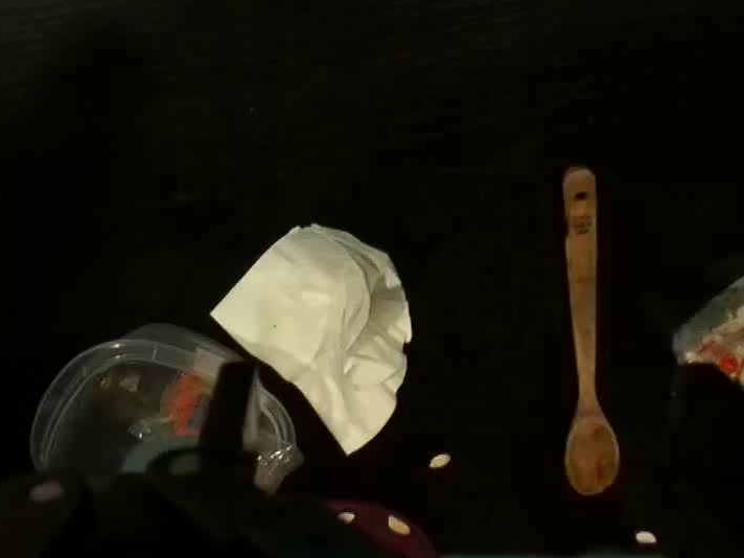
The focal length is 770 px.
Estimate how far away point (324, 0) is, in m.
0.47
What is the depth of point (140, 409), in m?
0.57
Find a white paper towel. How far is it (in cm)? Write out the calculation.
Position in the image: (312, 311)
Edge pixels: (266, 252), (398, 386)
Size in the image = √((398 − 266)² + (386 − 252)²) = 188 px
Actual size ≈ 14.1 cm
Distance from the camera = focal length × actual size ÷ size in the image = 770 × 14.1 ÷ 188 = 57.8 cm
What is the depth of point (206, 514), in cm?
10.4
